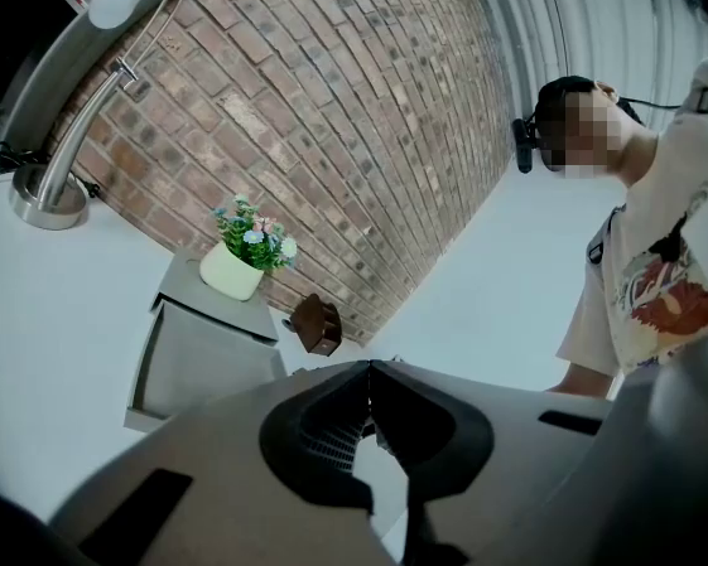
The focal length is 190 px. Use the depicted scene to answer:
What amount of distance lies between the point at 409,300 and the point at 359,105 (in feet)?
2.986

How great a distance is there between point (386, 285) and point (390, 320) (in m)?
0.261

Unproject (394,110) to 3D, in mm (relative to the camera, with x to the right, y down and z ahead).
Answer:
(116, -539, 450)

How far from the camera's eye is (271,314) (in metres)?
0.553

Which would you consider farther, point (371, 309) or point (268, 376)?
point (371, 309)

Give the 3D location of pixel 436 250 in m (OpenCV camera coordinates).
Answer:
(0.445, -0.177, 0.960)

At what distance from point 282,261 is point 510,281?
101.3 cm

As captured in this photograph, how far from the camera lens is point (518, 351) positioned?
643 mm

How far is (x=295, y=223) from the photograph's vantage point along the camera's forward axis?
502 millimetres

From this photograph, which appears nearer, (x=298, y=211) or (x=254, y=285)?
(x=254, y=285)

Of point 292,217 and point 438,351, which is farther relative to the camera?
point 438,351

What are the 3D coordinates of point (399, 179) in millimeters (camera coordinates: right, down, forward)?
(157, -367, 602)

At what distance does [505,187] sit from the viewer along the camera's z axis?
38.62 inches

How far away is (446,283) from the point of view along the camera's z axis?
3.144ft

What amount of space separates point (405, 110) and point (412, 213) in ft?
1.271

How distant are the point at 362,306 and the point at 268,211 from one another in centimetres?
56.0

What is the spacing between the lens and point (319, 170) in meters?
0.456

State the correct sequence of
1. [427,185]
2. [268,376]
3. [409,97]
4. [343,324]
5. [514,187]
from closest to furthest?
[268,376] < [409,97] < [427,185] < [343,324] < [514,187]

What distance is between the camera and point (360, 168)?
0.509 m

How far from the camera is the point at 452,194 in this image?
0.803 metres

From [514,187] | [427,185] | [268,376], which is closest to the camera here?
[268,376]

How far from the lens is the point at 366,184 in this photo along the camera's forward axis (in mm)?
548

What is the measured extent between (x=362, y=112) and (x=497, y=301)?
96.4 centimetres
